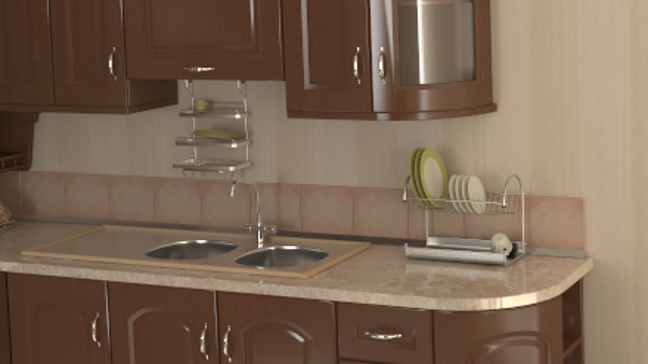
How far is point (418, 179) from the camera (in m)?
4.16
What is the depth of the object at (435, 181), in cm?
416.4
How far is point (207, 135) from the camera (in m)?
4.49
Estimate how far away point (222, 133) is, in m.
4.50
